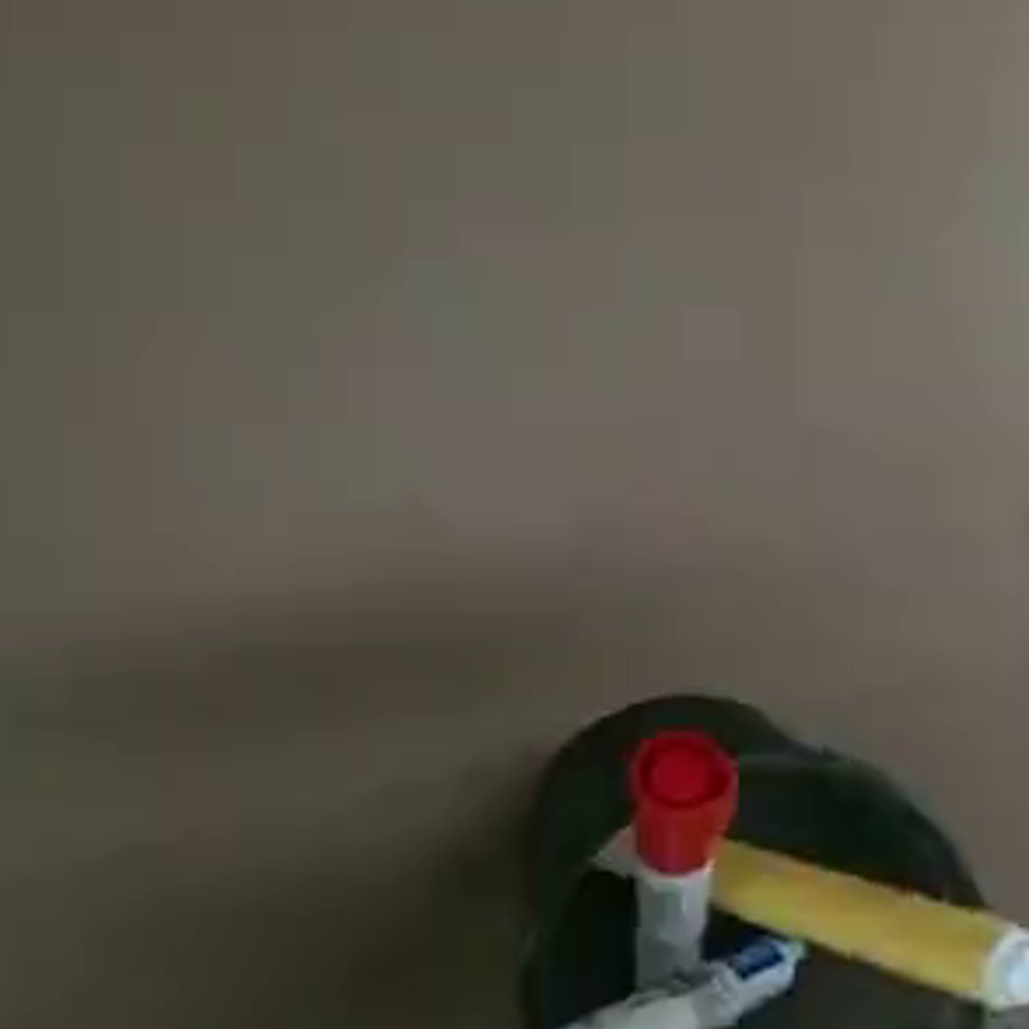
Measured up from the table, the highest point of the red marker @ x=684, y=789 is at 12.5 centimetres.
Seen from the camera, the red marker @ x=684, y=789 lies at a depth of 21.9 centimetres.
